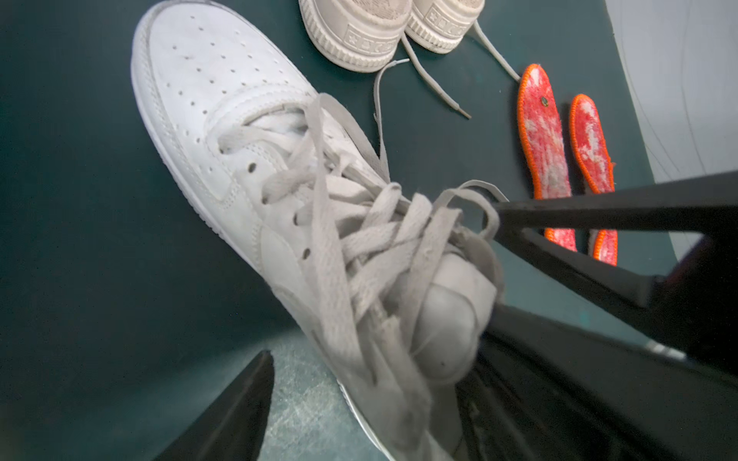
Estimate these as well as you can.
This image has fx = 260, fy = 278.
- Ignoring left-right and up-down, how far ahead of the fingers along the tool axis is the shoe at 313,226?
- About 0.9 cm.
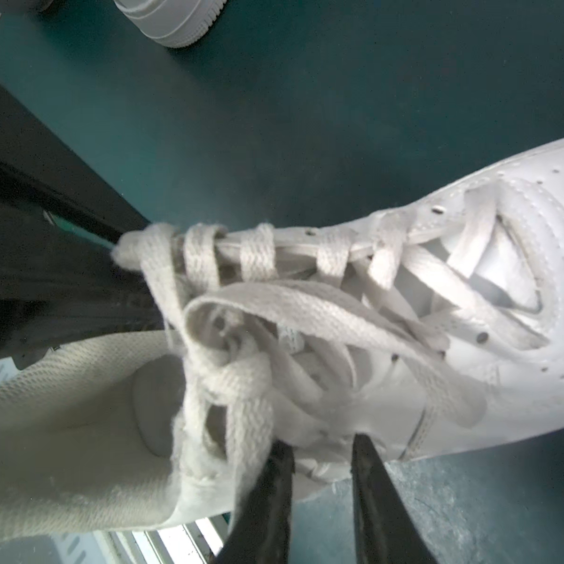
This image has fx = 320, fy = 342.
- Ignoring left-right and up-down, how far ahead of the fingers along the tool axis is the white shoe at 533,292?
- About 2.5 cm.
